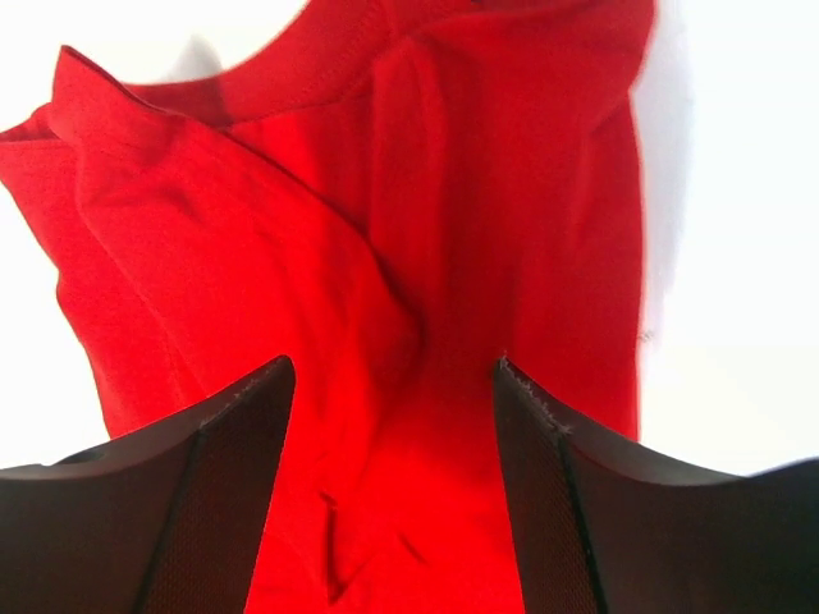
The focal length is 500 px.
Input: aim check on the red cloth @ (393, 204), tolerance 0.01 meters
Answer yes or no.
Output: No
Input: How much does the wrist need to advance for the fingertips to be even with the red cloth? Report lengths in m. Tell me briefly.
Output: About 0.047 meters.
